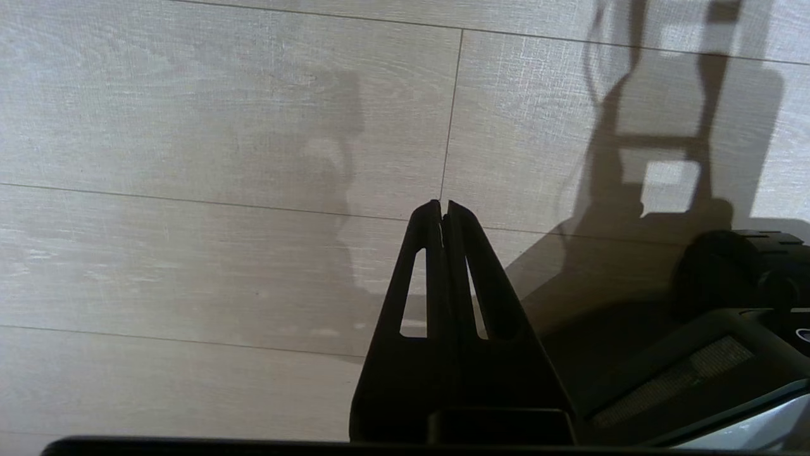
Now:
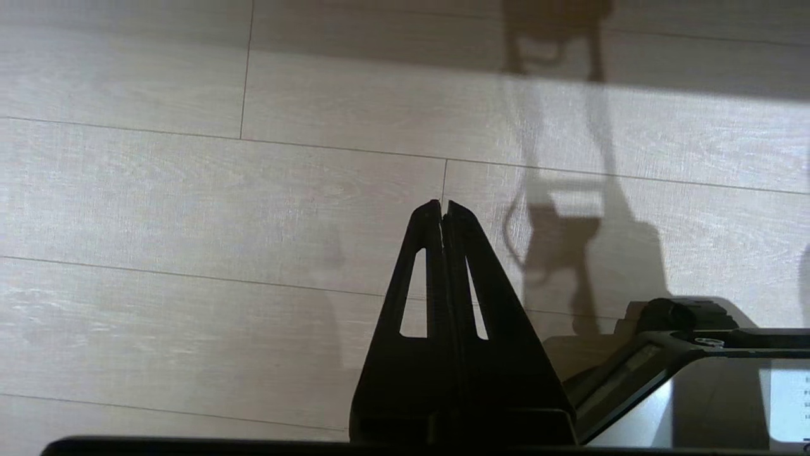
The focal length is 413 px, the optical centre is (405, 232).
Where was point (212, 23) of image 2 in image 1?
out of view
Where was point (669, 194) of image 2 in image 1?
[780, 83]
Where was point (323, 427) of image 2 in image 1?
[315, 351]
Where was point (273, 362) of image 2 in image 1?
[251, 290]
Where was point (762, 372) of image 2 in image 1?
out of view
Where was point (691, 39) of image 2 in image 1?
out of view
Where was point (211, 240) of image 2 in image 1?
[145, 150]
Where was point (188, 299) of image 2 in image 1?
[135, 223]
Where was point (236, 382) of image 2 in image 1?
[213, 310]
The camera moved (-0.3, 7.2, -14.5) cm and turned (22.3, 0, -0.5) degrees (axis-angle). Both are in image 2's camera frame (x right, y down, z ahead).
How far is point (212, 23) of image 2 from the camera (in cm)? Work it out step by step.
Same point in image 1: out of view, so can't triangulate
Depth ≈ 57.1 cm
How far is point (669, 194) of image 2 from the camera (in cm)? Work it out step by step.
Same point in image 1: (780, 83)
Lens distortion: small
With the camera's turn undone = (780, 83) rotated by (-22.3, 0, 0.5) degrees = (759, 253)
Parallax in x = 759 − 669 = 90 px
Pixels from centre = 759 − 405 = 354 px
Depth = (focal length × move right − pixels from centre × move ahead) ÷ parallax = (413 × (-0.3) − 354 × (-14.5)) ÷ 90 = (-123.9 − (-5133)) ÷ 90 = 5009.1 ÷ 90 = 55.7 cm
